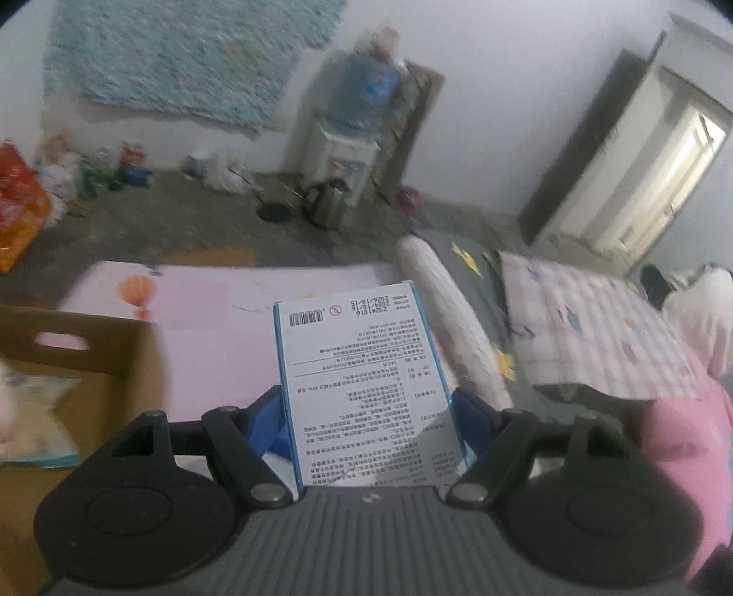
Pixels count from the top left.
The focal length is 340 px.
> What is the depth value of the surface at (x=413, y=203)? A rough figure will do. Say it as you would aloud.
one hundred eighty-five centimetres
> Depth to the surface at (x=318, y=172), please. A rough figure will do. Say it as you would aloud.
one hundred forty-four centimetres
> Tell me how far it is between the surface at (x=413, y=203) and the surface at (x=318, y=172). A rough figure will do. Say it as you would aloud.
sixty-two centimetres
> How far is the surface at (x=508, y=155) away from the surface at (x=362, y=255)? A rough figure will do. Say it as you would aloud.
one hundred twenty-four centimetres
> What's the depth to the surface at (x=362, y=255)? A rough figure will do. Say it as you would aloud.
one hundred forty-three centimetres
